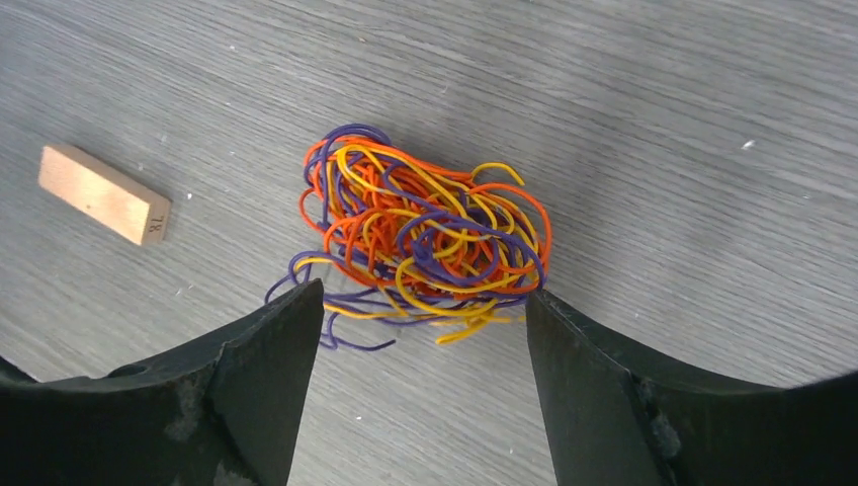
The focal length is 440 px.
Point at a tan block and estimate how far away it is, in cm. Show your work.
Pixel: (108, 196)
Edges: (43, 158), (164, 229)
Size in the image = sqrt((164 - 43)**2 + (229 - 158)**2) = 140 px
Actual size ~ 7.7 cm
Depth = focal length * actual size / size in the image = 440 * 7.7 / 140 = 24.2 cm
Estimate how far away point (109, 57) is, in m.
0.23
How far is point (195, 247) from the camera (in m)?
0.23
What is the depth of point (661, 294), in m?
0.17
